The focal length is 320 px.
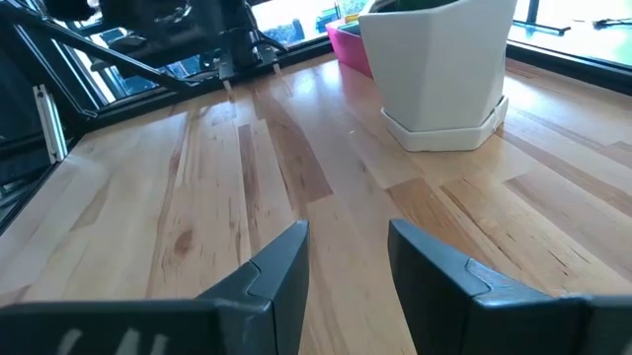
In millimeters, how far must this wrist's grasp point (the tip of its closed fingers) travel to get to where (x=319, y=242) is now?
161

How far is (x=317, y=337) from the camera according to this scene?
202 mm

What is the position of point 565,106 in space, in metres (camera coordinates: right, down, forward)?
(0.255, -0.076, 0.333)

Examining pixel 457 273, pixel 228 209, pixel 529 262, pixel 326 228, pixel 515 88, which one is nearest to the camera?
pixel 457 273

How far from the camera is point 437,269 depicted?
0.070 meters

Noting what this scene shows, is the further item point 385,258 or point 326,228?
point 326,228

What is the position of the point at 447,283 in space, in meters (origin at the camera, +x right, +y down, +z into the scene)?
(0.026, 0.022, 0.066)

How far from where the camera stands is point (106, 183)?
0.443m

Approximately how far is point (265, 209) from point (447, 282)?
0.263 metres

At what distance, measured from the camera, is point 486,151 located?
306mm

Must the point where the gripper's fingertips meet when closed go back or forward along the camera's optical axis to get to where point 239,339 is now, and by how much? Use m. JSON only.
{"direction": "back", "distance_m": 0.067}

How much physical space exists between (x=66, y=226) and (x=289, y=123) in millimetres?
302

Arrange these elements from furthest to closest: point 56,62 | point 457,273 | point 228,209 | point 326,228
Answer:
point 56,62 → point 228,209 → point 326,228 → point 457,273

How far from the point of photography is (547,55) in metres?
0.399

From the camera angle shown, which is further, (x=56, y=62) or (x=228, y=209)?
(x=56, y=62)

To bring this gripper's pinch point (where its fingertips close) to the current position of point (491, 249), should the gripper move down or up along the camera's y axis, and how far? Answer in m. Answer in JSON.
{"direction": "down", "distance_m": 0.030}

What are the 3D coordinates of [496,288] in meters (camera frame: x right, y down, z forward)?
(0.034, 0.021, 0.062)

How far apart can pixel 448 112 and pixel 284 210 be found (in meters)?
0.177

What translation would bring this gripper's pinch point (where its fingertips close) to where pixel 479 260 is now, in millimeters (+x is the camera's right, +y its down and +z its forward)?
(97, 37, 109)

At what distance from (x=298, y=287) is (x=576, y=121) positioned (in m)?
0.352

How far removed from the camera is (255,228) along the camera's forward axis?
29.8cm

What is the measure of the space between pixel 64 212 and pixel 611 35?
10.450 feet

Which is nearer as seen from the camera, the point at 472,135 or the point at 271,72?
the point at 472,135

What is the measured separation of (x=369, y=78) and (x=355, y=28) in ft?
0.343

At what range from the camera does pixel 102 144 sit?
566mm

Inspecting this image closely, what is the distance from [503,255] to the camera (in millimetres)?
216

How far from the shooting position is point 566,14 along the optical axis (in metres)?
2.788
